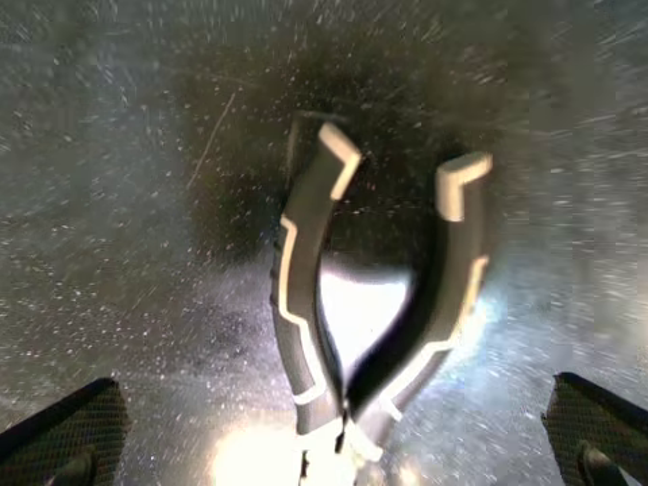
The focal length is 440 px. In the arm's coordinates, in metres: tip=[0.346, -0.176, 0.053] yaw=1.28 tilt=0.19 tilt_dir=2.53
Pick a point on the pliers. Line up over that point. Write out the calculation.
Pliers: at (348, 412)
Where the gripper would land: (326, 341)
Gap right in the image ≈ 0.007 m
Gap up in the image ≈ -0.026 m
Image right, in the arm's axes = (cos(yaw), sin(yaw)) = (cos(1.28), sin(1.28)) = (0.287, 0.958)
Image up, in the arm's axes = (-sin(yaw), cos(yaw)) = (-0.958, 0.287)
Move = gap right × image right + gap up × image up = 0.007 × (0.287, 0.958) + (-0.026) × (-0.958, 0.287) = (0.027, -0.001) m
Target = tip + move = (0.346, -0.176) + (0.027, -0.001) = (0.373, -0.177) m
Distance to move = √(0.027² + (-0.001)²) = 0.027 m
Already lined up (within 0.02 m)? 0.027 ≥ 0.02, so no
